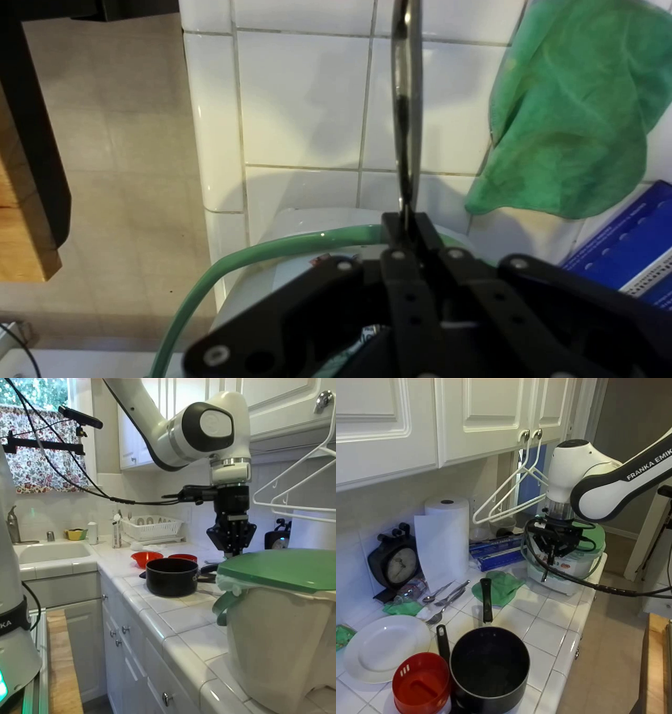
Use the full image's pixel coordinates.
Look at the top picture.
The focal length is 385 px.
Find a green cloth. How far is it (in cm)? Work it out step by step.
Location: (578, 120)
Opposite edges: (491, 92), (651, 129)
Apparent size = √((651 - 491)² + (129 - 92)²) = 164 px
Actual size ≈ 14.0 cm
Depth = focal length · actual size / apparent size = 385 · 14.0 / 164 = 32.9 cm
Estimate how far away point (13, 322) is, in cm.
170.2
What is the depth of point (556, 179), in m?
0.340
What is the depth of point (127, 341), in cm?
175.9
